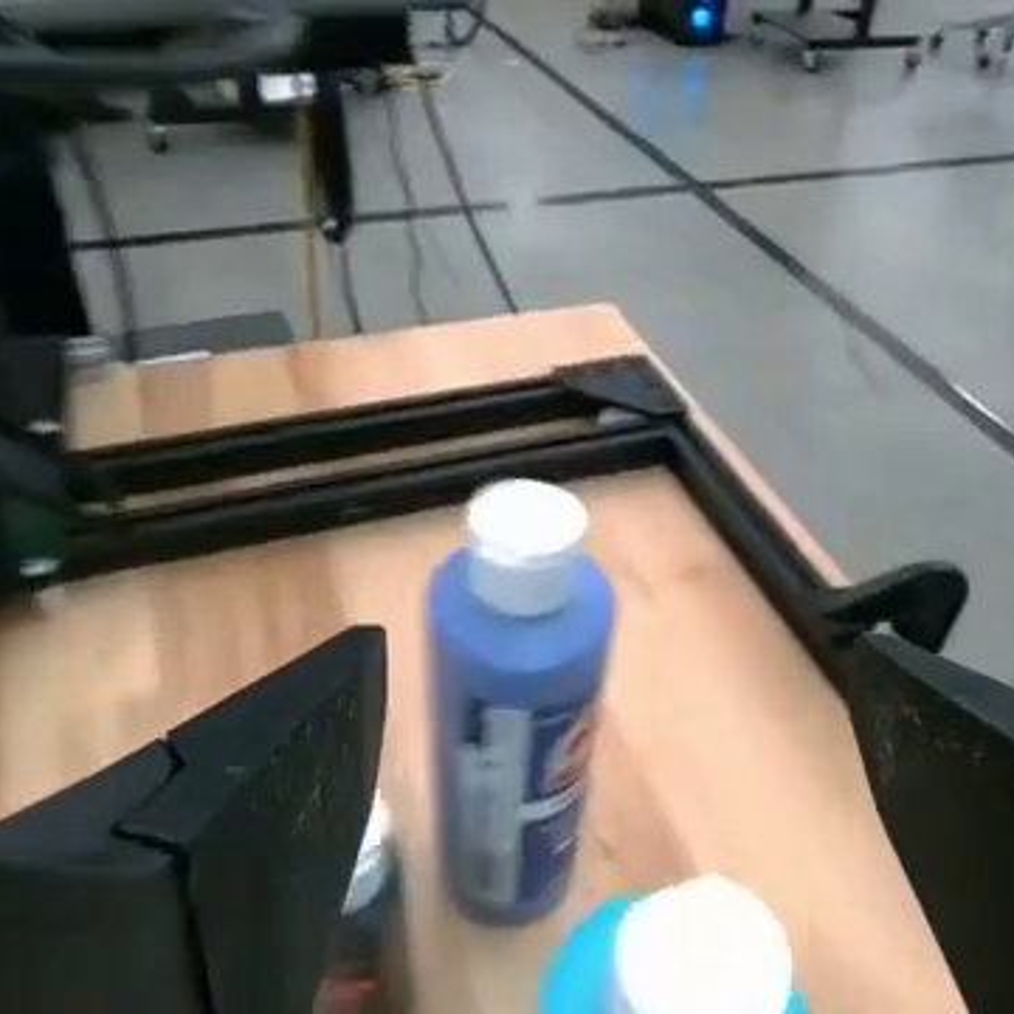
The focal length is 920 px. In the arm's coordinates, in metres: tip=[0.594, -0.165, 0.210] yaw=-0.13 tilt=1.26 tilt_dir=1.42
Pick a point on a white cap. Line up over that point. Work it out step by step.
White cap: at (702, 961)
Going straight down, the gripper lands at: (583, 957)
Offset right in the image ≈ 0.019 m
Offset up in the image ≈ -0.005 m
Image right, in the arm's axes = (cos(yaw), sin(yaw)) = (cos(-0.13), sin(-0.13)) = (0.992, -0.130)
Image up, in the arm's axes = (-sin(yaw), cos(yaw)) = (0.130, 0.992)
Move = offset right × image right + offset up × image up = 0.019 × (0.992, -0.130) + (-0.005) × (0.130, 0.992) = (0.018, -0.007) m
New position = tip + move = (0.594, -0.165) + (0.018, -0.007) = (0.612, -0.172) m
Length of the move = √(0.018² + (-0.007)²) = 0.019 m
Lined up already (within 0.02 m)? 0.019 < 0.02, so yes
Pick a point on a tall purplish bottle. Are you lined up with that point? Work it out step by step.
Tall purplish bottle: at (522, 592)
Going straight down, the gripper lands at: (583, 957)
Offset right in the image ≈ -0.011 m
Offset up in the image ≈ 0.085 m
Image right, in the arm's axes = (cos(yaw), sin(yaw)) = (cos(-0.13), sin(-0.13)) = (0.992, -0.130)
Image up, in the arm's axes = (-sin(yaw), cos(yaw)) = (0.130, 0.992)
Move = offset right × image right + offset up × image up = -0.011 × (0.992, -0.130) + 0.085 × (0.130, 0.992) = (0.000, 0.086) m
New position = tip + move = (0.594, -0.165) + (0.000, 0.086) = (0.594, -0.079) m
Length of the move = √(0.000² + 0.086²) = 0.086 m
Lined up (within 0.02 m)? 0.086 ≥ 0.02, so no
